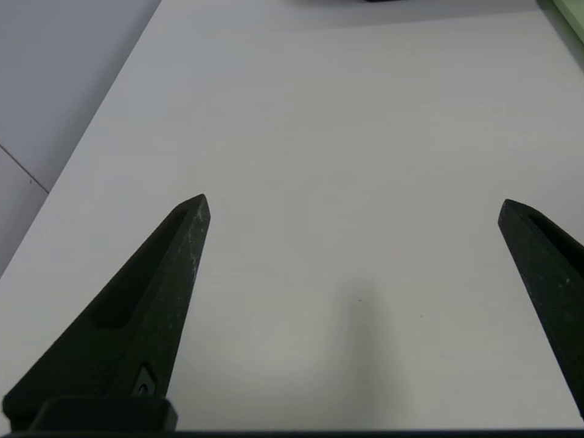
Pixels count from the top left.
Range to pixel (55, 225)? 28.1cm.
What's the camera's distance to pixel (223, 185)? 28.0cm.
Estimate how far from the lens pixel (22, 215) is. 29.9cm.
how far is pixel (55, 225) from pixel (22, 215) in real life 3.8cm.
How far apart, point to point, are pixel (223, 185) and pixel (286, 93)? 11.0cm.
